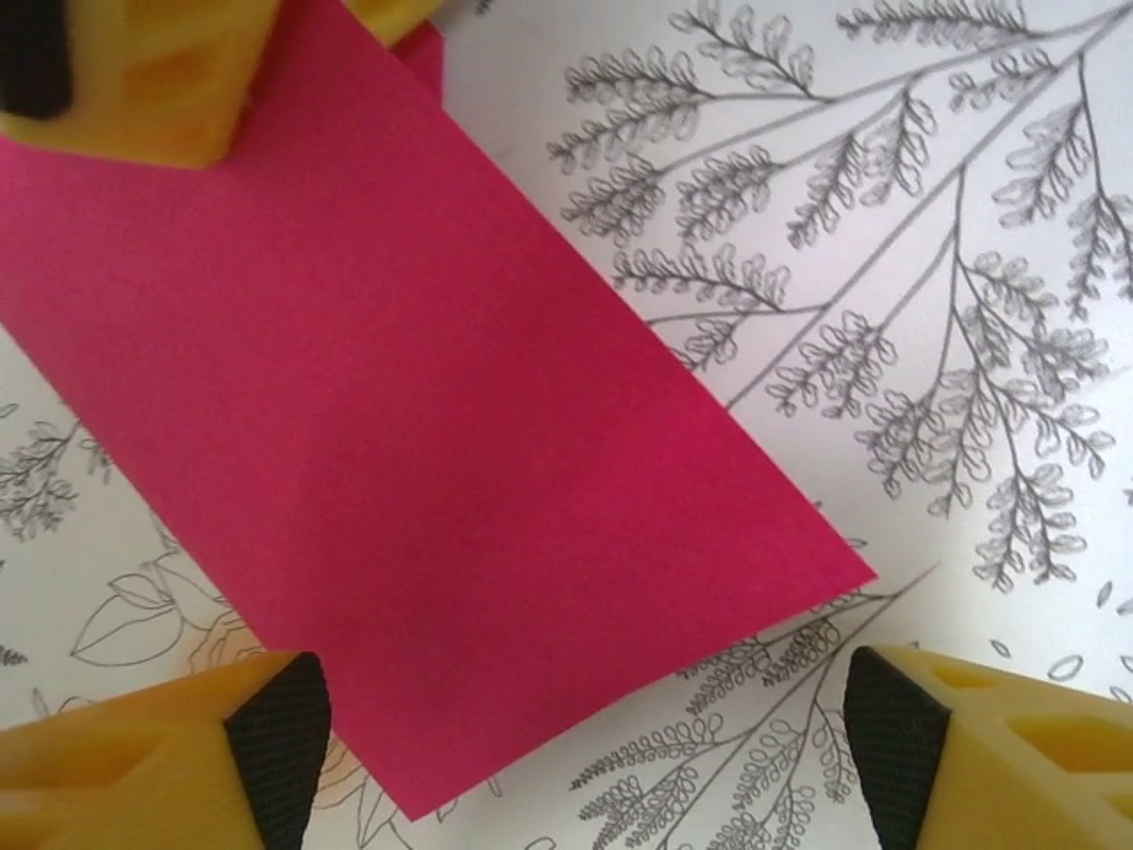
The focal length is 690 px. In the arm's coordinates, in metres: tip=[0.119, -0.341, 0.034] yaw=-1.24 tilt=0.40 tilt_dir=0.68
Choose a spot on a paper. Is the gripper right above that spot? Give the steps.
Paper: pixel (505, 514)
Going straight down, the gripper lands at: (599, 633)
Offset right in the image ≈ -0.014 m
Offset up in the image ≈ 0.020 m
Image right, in the arm's axes = (cos(yaw), sin(yaw)) = (cos(-1.24), sin(-1.24)) = (0.325, -0.946)
Image up, in the arm's axes = (-sin(yaw), cos(yaw)) = (0.946, 0.325)
Move = offset right × image right + offset up × image up = -0.014 × (0.325, -0.946) + 0.020 × (0.946, 0.325) = (0.014, 0.020) m
Target = tip + move = (0.119, -0.341) + (0.014, 0.020) = (0.133, -0.321) m
Distance to move = √(0.014² + 0.020²) = 0.024 m
Lined up (within 0.02 m)? 0.024 ≥ 0.02, so no
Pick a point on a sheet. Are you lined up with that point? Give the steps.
Sheet: pixel (974, 61)
Going straight down, the gripper lands at: (599, 633)
Offset right in the image ≈ 0.055 m
Offset up in the image ≈ 0.084 m
Image right, in the arm's axes = (cos(yaw), sin(yaw)) = (cos(-1.24), sin(-1.24)) = (0.325, -0.946)
Image up, in the arm's axes = (-sin(yaw), cos(yaw)) = (0.946, 0.325)
Move = offset right × image right + offset up × image up = 0.055 × (0.325, -0.946) + 0.084 × (0.946, 0.325) = (0.097, -0.025) m
Target = tip + move = (0.119, -0.341) + (0.097, -0.025) = (0.216, -0.366) m
Distance to move = √(0.097² + (-0.025)²) = 0.100 m
Lined up (within 0.02 m)? 0.100 ≥ 0.02, so no
